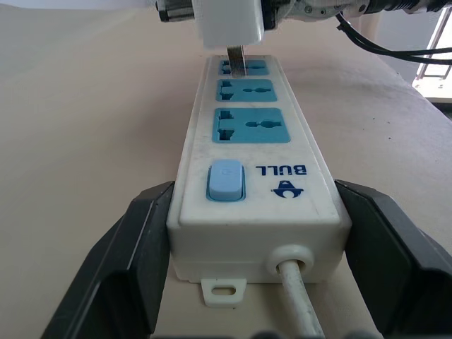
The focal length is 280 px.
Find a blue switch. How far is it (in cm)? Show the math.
Pixel: (224, 185)
Opposite edges: (208, 180), (244, 180)
Apparent size = 244 − 208 = 36 px
True size ≈ 1.2 cm
Distance from the camera = focal length × true size / apparent size = 280 × 1.2 / 36 = 9.3 cm
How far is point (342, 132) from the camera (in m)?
0.189
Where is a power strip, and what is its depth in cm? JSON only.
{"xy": [256, 204], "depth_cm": 8.6}
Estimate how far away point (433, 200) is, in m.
0.139
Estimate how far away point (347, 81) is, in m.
0.259
